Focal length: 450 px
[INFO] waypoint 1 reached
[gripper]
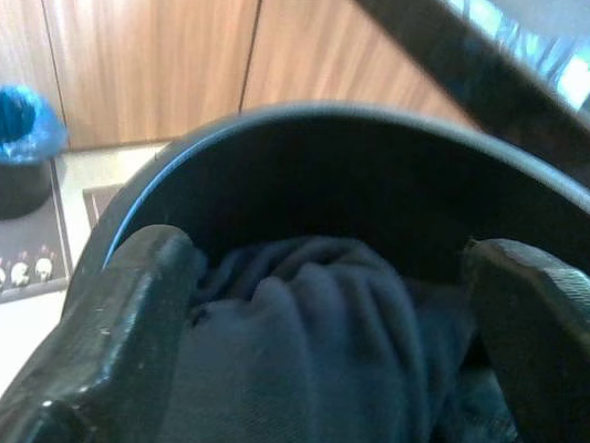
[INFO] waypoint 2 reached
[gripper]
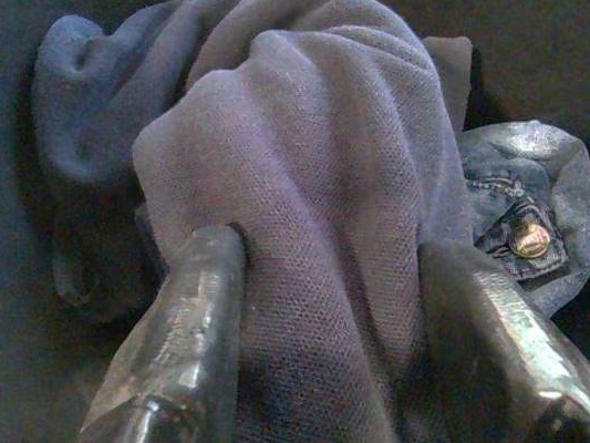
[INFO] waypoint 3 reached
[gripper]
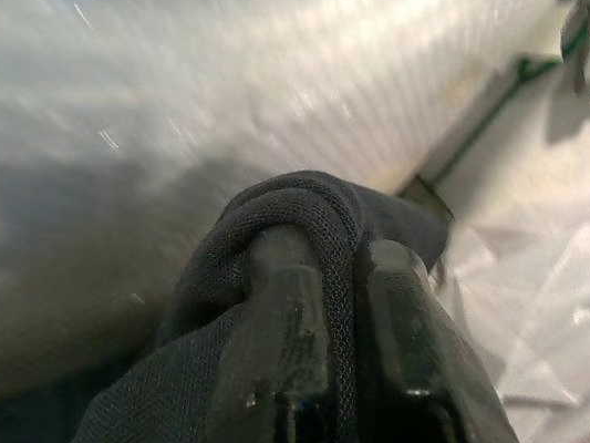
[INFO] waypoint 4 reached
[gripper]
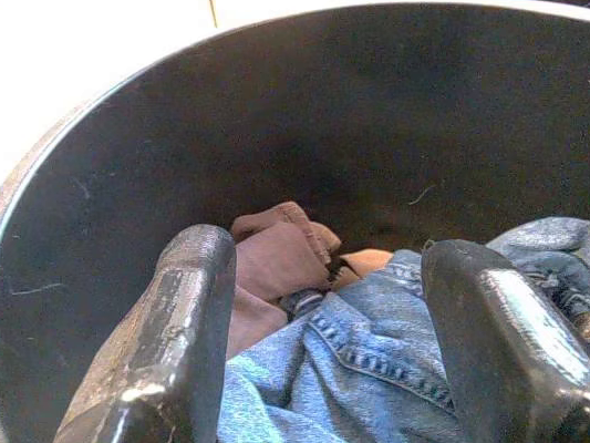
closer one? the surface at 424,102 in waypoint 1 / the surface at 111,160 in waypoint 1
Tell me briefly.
The surface at 424,102 in waypoint 1, it seems.

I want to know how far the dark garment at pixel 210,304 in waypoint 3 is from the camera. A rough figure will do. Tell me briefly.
The depth is 11 centimeters.

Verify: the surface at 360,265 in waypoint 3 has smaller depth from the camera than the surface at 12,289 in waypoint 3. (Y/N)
Y

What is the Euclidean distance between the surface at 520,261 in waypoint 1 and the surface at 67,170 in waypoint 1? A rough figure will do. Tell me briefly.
Around 111 centimeters.

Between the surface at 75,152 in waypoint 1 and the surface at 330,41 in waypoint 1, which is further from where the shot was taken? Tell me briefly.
The surface at 75,152 in waypoint 1 lies farther out.

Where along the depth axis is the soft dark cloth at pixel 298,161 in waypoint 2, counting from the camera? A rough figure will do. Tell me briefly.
Around 11 centimeters.

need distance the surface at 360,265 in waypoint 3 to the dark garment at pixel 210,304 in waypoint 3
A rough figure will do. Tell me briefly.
About 4 centimeters.

